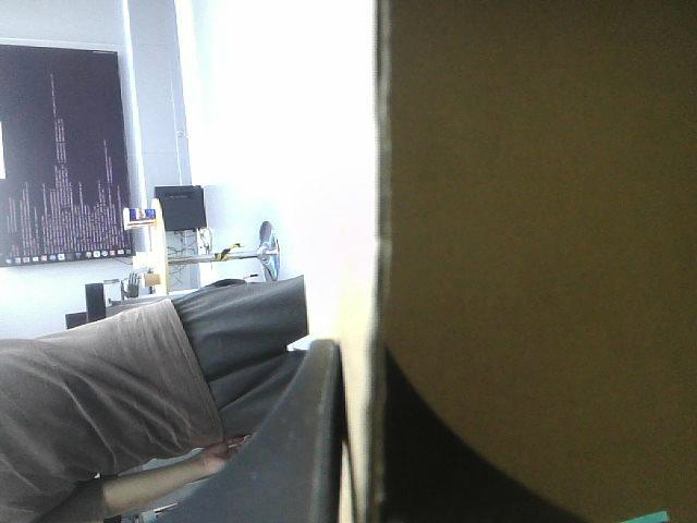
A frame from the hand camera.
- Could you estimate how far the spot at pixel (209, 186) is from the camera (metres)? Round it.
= 3.8
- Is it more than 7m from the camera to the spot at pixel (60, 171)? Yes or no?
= No.
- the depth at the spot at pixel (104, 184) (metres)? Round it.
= 3.5
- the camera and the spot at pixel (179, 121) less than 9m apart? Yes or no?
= Yes.
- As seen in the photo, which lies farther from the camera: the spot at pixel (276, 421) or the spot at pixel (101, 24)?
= spot at pixel (101, 24)
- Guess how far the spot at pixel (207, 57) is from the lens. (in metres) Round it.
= 3.7
